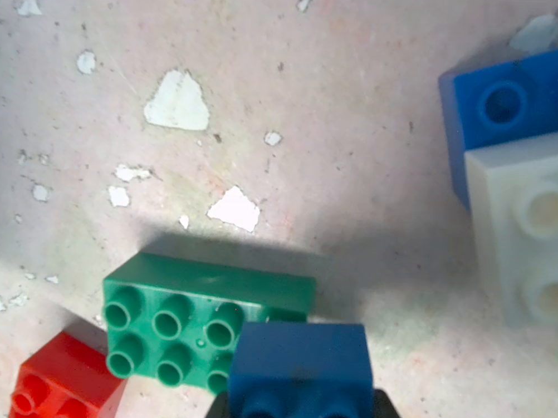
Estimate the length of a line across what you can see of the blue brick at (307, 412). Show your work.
Physical span ≈ 3.1 cm
Endpoints: (230, 410), (372, 414)
Apparent span = √((372 - 230)² + (414 - 410)²) = 142 px
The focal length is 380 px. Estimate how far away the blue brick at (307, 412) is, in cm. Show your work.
Depth = focal length · physical span / apparent span = 380 · 3.1 / 142 = 8.3 cm
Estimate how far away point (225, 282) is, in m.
0.12
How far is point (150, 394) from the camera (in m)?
0.15
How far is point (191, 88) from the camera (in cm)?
11.7
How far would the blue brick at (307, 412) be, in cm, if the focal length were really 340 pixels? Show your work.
Depth = focal length · physical span / apparent span = 340 · 3.1 / 142 = 7.4 cm
